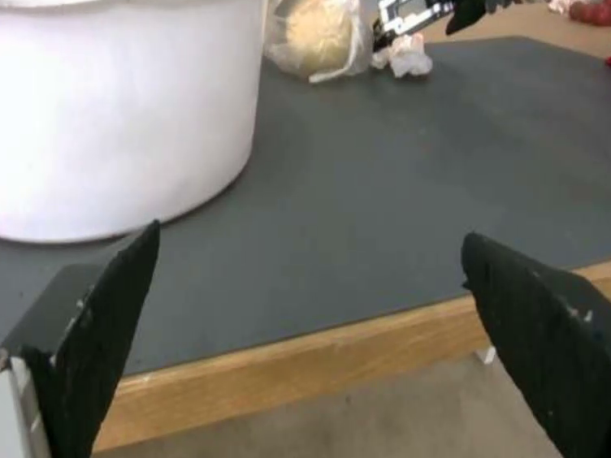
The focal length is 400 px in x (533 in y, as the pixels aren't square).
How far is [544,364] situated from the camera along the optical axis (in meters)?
0.094

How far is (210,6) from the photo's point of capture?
0.167m

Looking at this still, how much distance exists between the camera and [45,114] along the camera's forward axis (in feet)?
0.498

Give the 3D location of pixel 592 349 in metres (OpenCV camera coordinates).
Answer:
(0.057, 0.018, 0.082)

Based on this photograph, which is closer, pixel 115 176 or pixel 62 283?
pixel 62 283

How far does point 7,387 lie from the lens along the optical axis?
64 mm

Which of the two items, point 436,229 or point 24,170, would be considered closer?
point 24,170

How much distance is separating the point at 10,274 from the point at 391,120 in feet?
0.889

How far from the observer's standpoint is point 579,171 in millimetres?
271

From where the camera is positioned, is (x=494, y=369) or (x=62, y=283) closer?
(x=62, y=283)

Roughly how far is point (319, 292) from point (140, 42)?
10.7cm

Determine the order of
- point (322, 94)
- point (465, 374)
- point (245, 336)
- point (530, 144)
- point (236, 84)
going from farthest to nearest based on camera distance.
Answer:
point (465, 374) → point (322, 94) → point (530, 144) → point (236, 84) → point (245, 336)

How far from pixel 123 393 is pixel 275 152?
170mm

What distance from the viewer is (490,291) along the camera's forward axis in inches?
4.53

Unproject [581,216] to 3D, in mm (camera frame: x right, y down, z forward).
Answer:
(154, -5, 230)

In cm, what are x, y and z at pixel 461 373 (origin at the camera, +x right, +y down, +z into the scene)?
(45.7, 32.1, 118.1)

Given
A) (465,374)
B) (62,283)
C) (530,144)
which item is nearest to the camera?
(62,283)

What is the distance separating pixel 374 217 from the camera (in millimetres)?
222

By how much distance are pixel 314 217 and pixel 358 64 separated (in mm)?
223

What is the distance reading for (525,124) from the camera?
1.093 feet

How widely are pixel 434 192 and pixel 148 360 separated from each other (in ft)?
0.584

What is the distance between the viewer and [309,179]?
251 mm

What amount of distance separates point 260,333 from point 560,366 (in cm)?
10.0
